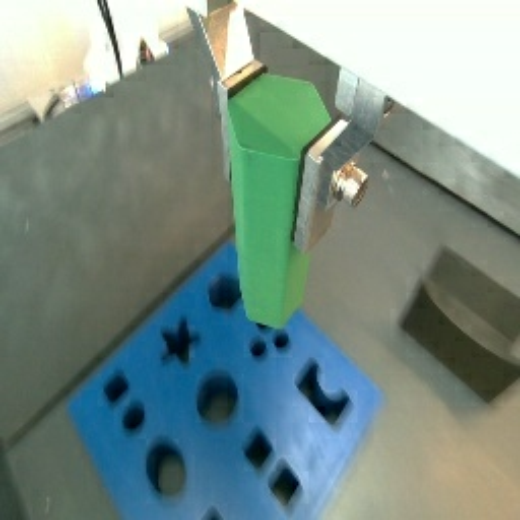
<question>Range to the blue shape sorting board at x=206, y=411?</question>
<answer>352mm</answer>
